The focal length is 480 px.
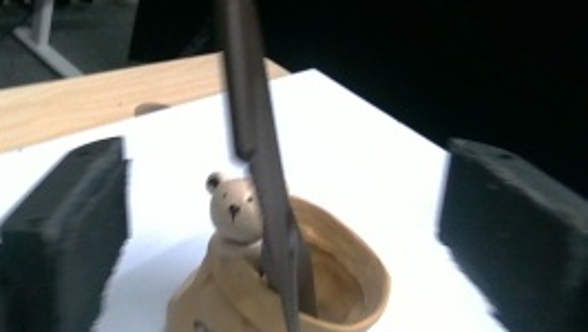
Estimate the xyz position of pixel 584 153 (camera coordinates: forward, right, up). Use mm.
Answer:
(1237, 699, 32)

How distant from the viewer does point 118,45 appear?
77.34 inches

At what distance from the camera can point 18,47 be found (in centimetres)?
163.6

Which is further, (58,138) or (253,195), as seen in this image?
(58,138)

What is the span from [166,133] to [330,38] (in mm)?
1196

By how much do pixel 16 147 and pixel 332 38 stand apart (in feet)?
4.157

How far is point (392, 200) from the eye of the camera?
0.432 meters

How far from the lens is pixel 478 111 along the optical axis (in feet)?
4.372

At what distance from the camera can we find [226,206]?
0.610ft

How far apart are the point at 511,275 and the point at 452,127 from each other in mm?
1363

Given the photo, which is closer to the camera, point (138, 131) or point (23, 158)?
point (23, 158)

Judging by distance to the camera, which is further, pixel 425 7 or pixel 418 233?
pixel 425 7

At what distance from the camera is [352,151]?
47.7 cm

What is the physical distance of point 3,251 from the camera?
0.063m

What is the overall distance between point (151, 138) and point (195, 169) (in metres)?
0.045

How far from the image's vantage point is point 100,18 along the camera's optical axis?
209.0 centimetres

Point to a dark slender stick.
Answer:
[257, 149]

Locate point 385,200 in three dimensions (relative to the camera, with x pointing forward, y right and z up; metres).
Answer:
(0.427, 0.078, -0.029)
